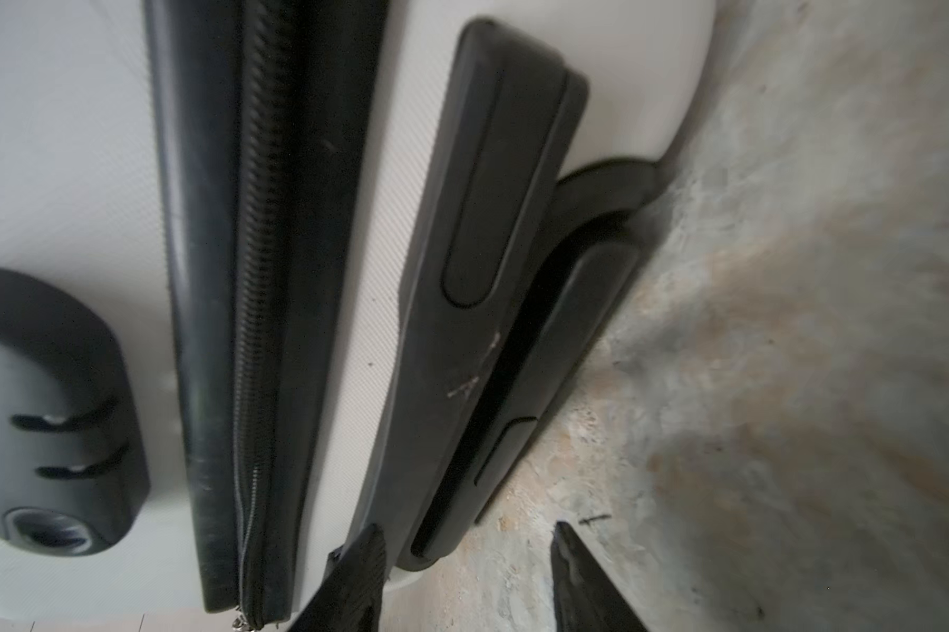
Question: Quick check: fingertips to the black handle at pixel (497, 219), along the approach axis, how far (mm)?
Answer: 9 millimeters

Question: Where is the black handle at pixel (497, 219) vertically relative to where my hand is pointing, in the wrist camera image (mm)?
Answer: up by 76 millimeters

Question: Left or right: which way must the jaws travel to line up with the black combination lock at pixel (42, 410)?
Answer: left

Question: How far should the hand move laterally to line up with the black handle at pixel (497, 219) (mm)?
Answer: right by 9 millimeters

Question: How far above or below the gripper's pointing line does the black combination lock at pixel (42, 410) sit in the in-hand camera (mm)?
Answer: up by 44 millimeters

